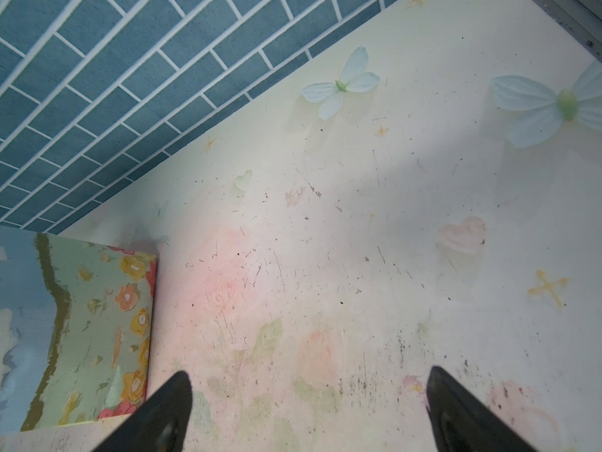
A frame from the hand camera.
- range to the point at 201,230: 40 cm.
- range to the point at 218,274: 35 cm.
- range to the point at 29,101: 42 cm.
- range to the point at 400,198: 27 cm.
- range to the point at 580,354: 17 cm.
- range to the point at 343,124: 34 cm.
